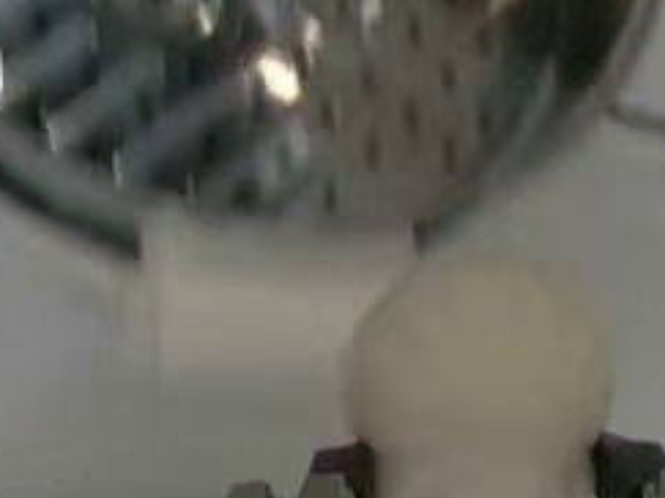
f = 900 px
Find the distance between the point at (x=17, y=184) and the point at (x=365, y=42).
1. 0.25 m
2. 0.14 m
Answer: 2
Is it the point at (x=365, y=42) or the point at (x=559, y=181) that's closer to the camera?
1. the point at (x=365, y=42)
2. the point at (x=559, y=181)
Answer: 1
what depth is the point at (x=127, y=433) at
1. 0.80 m
2. 0.45 m
Answer: 2
Looking at this photo, what's the depth of the point at (x=576, y=113)?
1. 0.17 m
2. 0.31 m
3. 0.09 m
Answer: 2
Find the depth of the point at (x=17, y=184).
1. 0.09 m
2. 0.30 m
3. 0.16 m
4. 0.05 m
Answer: 2
The point at (x=351, y=255) nearer to the lens than the point at (x=313, y=201)?
1. No
2. Yes
Answer: 2
